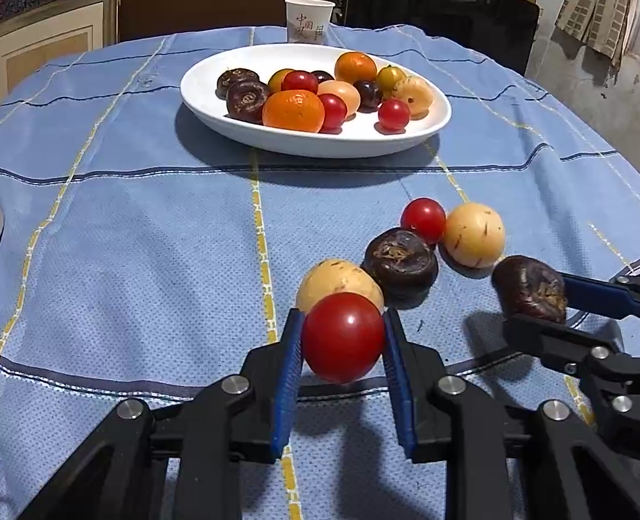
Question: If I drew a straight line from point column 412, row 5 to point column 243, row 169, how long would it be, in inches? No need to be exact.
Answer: ~51 in

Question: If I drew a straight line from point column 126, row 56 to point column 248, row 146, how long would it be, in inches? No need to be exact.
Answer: ~15 in

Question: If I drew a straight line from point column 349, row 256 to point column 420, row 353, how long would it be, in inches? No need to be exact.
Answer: ~5 in

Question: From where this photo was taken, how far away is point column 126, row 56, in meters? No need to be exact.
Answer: ~0.42 m

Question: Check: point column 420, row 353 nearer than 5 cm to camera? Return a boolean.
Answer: false

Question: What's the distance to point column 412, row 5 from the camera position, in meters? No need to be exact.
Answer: ~1.06 m

